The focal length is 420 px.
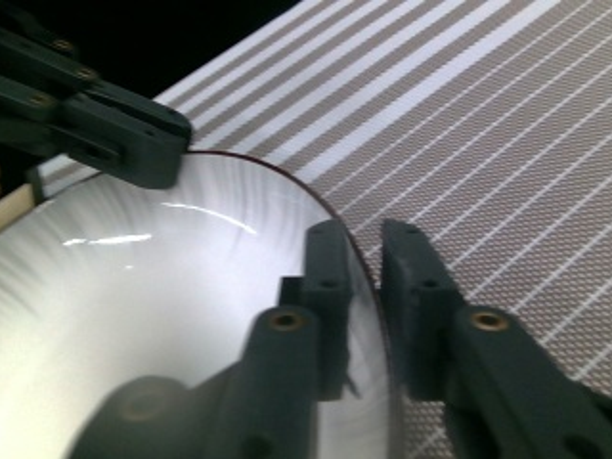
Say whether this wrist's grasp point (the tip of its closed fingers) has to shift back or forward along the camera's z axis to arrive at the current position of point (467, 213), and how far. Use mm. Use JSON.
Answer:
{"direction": "forward", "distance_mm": 49}

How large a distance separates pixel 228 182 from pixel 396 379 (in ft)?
0.356

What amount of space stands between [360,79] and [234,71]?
9.3cm

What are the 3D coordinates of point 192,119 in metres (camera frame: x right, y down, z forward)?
(-0.070, -0.068, 0.260)

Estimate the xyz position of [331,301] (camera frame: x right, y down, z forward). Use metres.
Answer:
(0.005, 0.013, 0.075)

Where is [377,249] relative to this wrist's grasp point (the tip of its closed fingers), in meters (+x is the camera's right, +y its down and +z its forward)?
(0.015, 0.002, 0.054)

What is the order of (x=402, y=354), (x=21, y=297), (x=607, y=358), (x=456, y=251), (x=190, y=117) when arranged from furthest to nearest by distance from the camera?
(x=190, y=117) > (x=21, y=297) > (x=456, y=251) > (x=607, y=358) > (x=402, y=354)

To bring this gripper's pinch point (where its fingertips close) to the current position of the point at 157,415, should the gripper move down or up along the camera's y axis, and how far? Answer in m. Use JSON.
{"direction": "down", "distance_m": 0.018}

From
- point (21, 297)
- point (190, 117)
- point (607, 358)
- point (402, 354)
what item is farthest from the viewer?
point (190, 117)

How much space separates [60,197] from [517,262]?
0.594ft

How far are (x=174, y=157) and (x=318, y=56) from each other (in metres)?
0.139

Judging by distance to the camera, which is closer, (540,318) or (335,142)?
(540,318)

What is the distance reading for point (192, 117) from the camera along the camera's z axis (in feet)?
0.859

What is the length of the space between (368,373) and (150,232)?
125mm

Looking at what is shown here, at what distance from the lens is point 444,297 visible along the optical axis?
0.241 ft

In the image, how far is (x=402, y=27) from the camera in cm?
24.3

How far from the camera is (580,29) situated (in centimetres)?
19.6

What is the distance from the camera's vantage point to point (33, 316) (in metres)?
0.180

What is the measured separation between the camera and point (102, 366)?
0.579 feet

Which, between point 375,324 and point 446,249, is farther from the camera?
point 446,249

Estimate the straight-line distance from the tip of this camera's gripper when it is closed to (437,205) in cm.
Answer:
7.0

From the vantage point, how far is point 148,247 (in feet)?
0.599

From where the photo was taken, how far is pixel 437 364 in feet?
0.251

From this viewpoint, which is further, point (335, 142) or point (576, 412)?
point (335, 142)

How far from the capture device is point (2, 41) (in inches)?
6.30

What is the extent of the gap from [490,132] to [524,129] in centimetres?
1.4

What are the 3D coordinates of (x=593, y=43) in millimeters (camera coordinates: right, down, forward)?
(136, -88, 188)
